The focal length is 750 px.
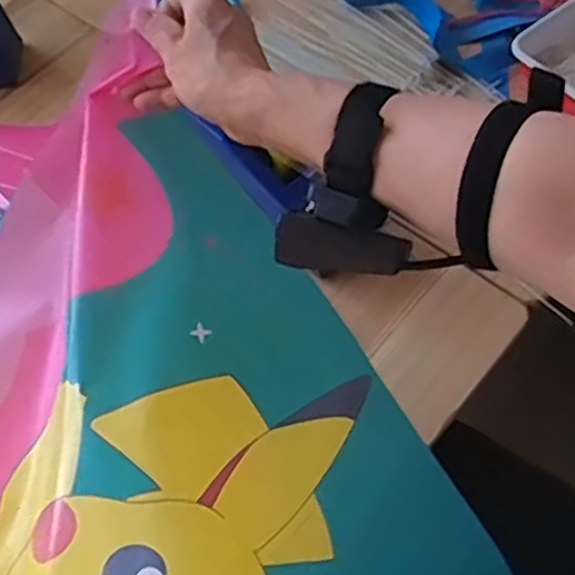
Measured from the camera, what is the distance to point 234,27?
44.8 centimetres

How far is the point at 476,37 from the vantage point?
84.1 cm

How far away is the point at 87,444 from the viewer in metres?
0.440

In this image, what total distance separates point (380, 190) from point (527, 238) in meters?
0.087

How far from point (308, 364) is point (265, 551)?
0.122 meters

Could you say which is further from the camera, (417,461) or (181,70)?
(417,461)

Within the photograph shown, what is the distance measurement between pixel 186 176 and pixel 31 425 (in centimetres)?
19.0

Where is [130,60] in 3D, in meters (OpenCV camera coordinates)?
(-0.100, -0.146, 0.504)

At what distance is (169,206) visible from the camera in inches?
20.02

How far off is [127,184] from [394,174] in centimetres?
21.0

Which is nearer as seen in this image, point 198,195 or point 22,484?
point 22,484

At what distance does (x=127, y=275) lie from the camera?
0.479 meters

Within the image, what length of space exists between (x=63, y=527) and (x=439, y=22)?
0.643 m

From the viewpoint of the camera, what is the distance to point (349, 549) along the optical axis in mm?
456

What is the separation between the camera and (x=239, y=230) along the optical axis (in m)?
0.515

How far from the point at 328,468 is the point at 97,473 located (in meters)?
0.139

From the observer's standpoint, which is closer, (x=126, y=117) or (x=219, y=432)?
(x=219, y=432)

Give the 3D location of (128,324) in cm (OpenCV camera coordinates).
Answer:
(-9.6, 2.3, 47.1)

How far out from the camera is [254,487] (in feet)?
1.464

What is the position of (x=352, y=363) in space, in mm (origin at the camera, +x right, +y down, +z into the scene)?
(44, 52, 505)

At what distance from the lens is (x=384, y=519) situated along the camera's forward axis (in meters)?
0.468
